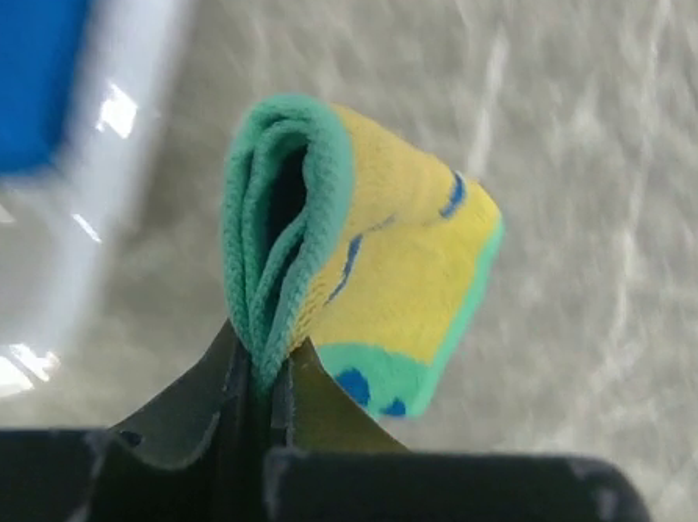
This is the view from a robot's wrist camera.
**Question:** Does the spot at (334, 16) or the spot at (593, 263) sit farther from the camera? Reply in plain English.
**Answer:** The spot at (593, 263) is the farther one.

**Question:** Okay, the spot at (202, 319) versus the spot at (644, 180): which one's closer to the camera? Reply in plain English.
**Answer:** It's the spot at (202, 319).

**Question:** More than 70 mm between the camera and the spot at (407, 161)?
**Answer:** Yes.

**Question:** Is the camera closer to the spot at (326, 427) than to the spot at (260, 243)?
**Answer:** Yes.

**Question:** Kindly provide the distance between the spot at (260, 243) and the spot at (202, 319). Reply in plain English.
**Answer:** About 194 mm, straight-line.

